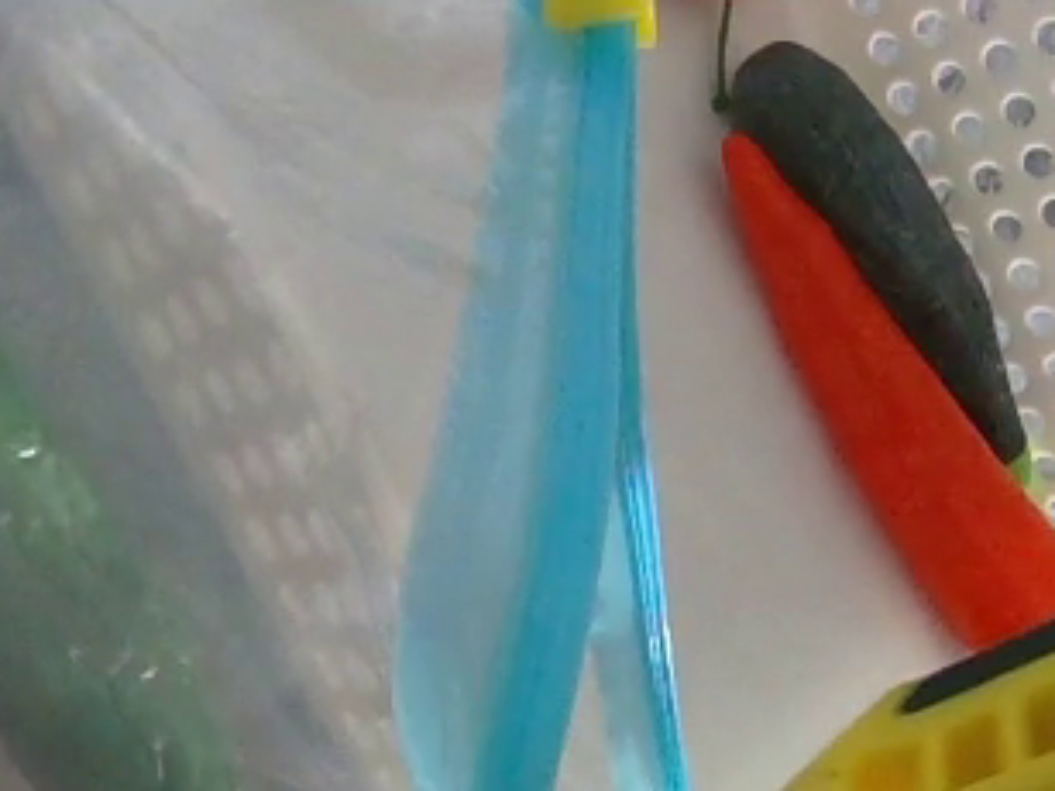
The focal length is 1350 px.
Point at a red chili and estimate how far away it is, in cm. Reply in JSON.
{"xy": [977, 545], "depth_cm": 37.9}
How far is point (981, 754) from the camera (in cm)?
16.7
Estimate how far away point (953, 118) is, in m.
0.373
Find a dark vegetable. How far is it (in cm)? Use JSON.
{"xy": [795, 101], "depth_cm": 35.3}
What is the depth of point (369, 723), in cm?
29.7
